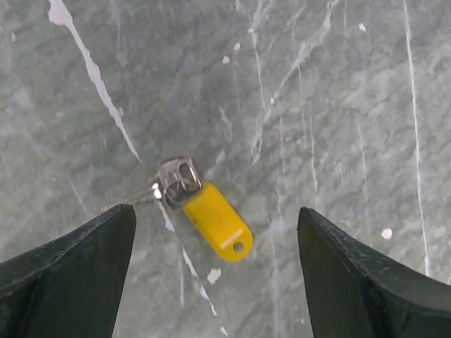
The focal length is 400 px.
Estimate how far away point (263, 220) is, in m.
0.227
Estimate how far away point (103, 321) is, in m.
0.117
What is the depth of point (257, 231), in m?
0.226
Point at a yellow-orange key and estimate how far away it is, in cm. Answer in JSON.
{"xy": [210, 212], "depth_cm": 21.3}
